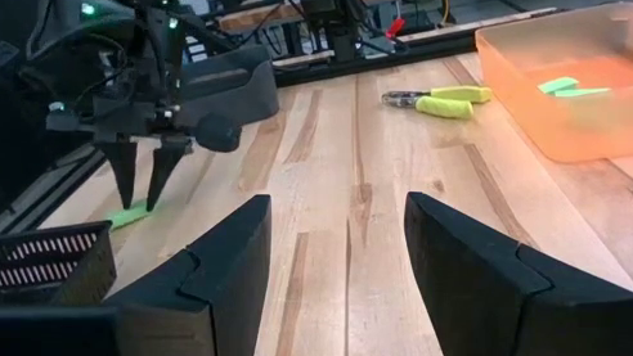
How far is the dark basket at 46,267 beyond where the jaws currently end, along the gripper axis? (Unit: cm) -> It's 21.2 cm.
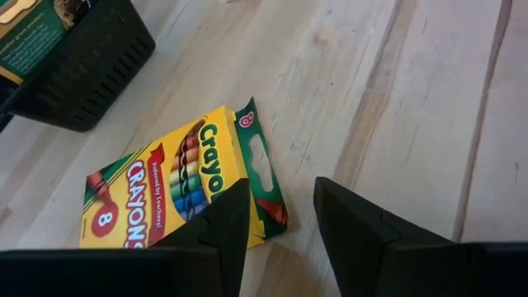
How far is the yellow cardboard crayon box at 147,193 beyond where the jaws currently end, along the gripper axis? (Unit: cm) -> It's 2.2 cm.
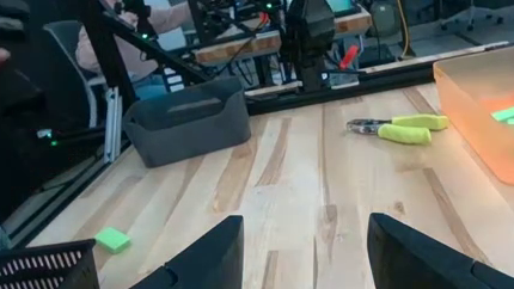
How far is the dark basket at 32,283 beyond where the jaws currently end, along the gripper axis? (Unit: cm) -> It's 21.2 cm.
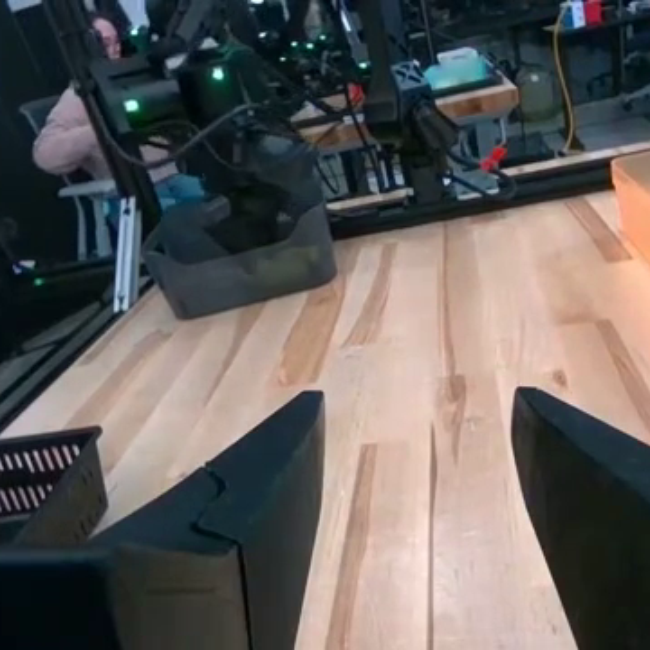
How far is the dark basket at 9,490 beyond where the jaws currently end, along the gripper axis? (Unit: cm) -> It's 21.2 cm.
